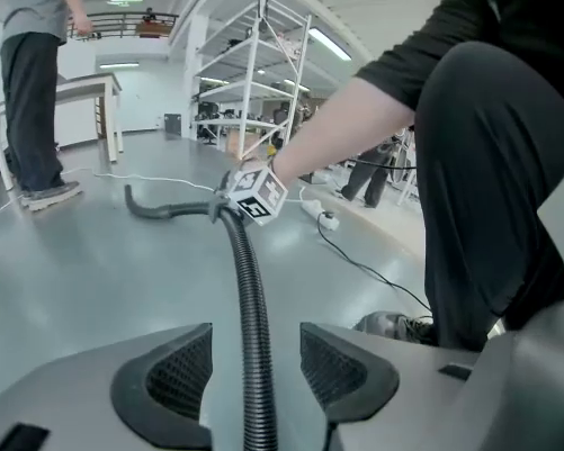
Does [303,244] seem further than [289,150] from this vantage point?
Yes

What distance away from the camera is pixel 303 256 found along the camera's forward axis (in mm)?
492

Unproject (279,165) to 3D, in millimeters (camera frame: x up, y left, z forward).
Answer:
(117, 3, 327)

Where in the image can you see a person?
[36, 82]

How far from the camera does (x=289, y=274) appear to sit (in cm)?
41.6

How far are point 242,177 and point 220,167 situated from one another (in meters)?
1.065

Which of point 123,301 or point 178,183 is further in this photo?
point 178,183

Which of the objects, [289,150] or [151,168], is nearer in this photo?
[289,150]

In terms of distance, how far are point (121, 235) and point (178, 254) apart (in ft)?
0.713

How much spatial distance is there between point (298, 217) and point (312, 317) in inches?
17.37

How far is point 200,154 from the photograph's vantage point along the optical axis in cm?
155.6

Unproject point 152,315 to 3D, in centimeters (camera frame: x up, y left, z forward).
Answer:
(-16.3, 23.4, 23.1)

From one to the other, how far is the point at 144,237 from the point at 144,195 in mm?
348

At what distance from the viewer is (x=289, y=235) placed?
1.875 ft

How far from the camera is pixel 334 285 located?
0.422 meters

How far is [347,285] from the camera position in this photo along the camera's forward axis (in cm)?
43.3

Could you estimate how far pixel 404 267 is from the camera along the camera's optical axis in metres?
0.589

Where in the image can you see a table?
(91, 91)

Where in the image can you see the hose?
[249, 296]

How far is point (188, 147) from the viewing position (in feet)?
6.138
